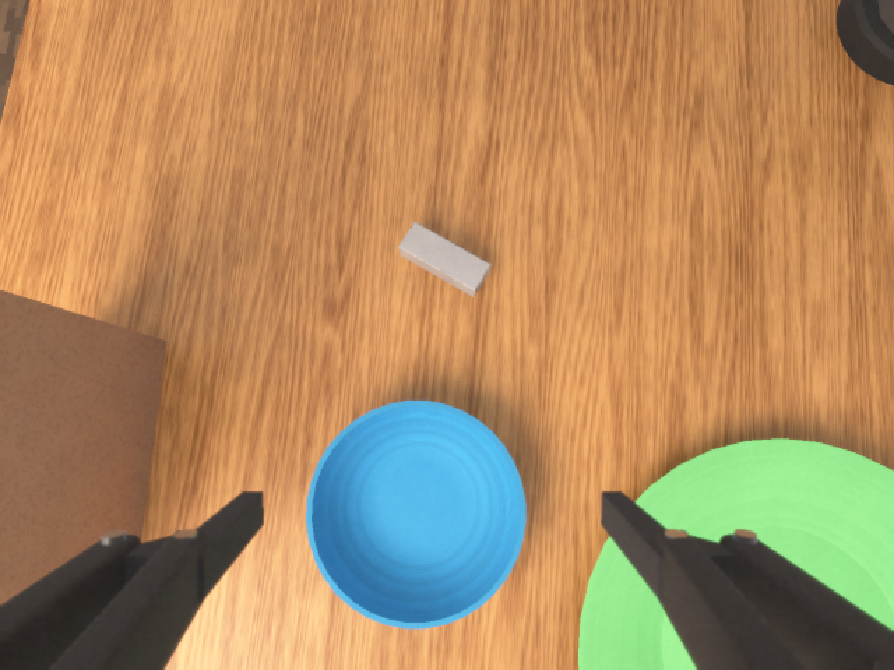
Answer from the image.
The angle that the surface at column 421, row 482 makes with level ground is 0 deg.
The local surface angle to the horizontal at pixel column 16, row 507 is 90 deg.
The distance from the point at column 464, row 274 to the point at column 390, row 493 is 5.3 inches.
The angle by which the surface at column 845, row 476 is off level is 19 deg.
